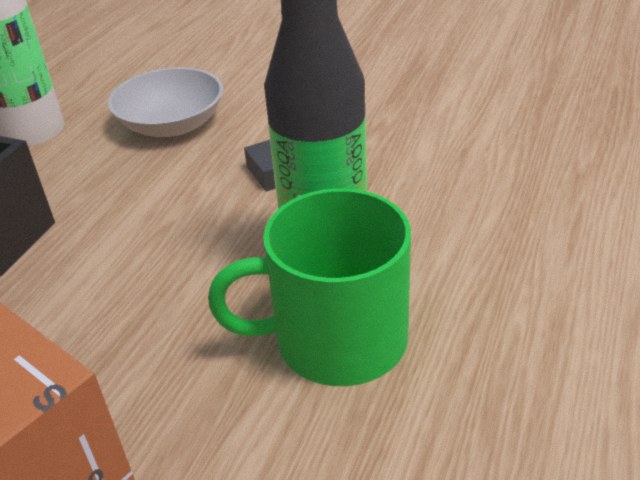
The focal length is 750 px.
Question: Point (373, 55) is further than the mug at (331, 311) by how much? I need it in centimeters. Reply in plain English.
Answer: The additional distance from the camera to point (373, 55), beyond the mug at (331, 311), is 36.8 cm.

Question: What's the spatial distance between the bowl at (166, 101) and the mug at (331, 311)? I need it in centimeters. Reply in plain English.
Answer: The 3D distance between the bowl at (166, 101) and the mug at (331, 311) comes to 38.0 cm.

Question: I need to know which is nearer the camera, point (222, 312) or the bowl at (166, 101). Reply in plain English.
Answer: Between point (222, 312) and the bowl at (166, 101), the one closer to the camera is point (222, 312).

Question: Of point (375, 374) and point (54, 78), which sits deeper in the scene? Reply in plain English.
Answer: Of point (375, 374) and point (54, 78), the more distant from the viewpoint is point (54, 78).

